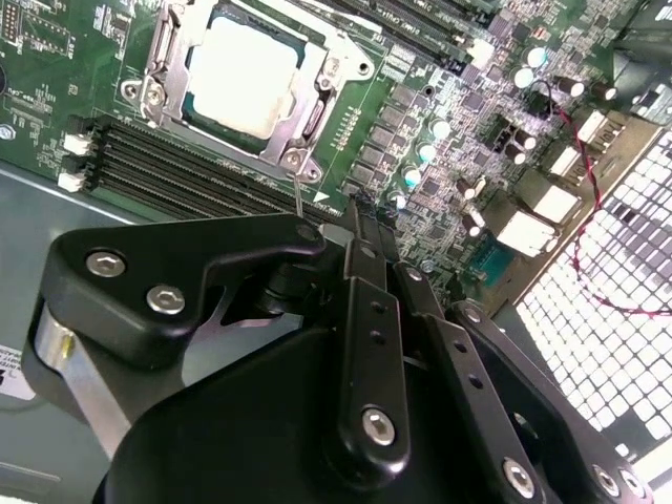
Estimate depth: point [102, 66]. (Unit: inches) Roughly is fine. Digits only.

7

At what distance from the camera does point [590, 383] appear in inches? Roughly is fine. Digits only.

6

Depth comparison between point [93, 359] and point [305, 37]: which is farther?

point [305, 37]

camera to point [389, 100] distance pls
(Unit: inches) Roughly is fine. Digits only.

8

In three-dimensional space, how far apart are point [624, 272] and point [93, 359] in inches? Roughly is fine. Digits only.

7

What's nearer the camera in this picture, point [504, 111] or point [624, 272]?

point [624, 272]

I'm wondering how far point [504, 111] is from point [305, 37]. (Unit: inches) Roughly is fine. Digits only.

4

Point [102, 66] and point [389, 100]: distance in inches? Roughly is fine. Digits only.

5

